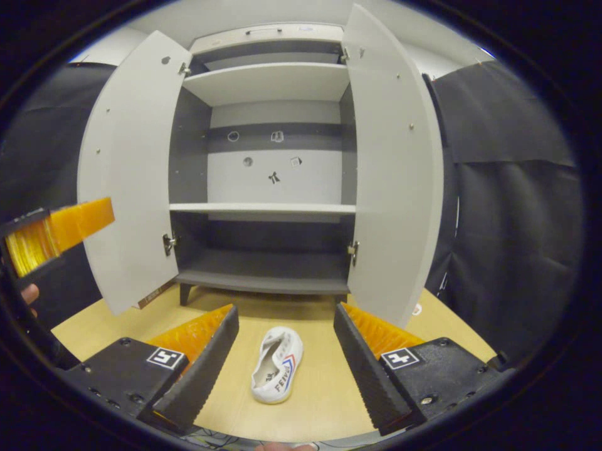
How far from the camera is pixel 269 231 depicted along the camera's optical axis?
27.40 inches

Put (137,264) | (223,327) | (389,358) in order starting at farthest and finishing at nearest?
(137,264) → (223,327) → (389,358)

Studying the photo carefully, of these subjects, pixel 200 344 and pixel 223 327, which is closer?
pixel 200 344

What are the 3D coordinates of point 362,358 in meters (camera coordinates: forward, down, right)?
(0.080, 0.078, 0.034)

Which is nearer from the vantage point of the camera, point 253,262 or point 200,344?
point 200,344

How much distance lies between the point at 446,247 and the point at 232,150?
4.011ft

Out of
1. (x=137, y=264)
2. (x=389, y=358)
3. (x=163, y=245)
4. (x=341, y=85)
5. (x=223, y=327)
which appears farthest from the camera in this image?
(x=341, y=85)

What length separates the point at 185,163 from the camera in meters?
0.514

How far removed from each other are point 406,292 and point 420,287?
0.021m

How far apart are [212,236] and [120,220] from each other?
1.457 ft

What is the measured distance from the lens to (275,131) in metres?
0.654

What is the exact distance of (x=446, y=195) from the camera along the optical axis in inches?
34.80

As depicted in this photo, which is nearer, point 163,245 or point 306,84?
point 163,245

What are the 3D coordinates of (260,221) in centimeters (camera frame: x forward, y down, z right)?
(69.0, -1.6, -14.0)

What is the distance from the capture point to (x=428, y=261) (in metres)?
0.188

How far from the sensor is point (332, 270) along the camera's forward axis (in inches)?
21.44

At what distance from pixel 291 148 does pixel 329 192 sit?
8.80 inches

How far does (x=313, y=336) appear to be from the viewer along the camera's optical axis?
0.421 meters

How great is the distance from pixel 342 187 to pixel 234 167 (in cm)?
39.7

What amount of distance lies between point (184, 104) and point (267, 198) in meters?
0.477

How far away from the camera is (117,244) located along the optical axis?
0.252m

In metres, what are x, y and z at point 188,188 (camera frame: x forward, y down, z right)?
(0.543, -0.132, -0.345)

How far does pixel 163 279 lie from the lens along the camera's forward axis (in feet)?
1.276
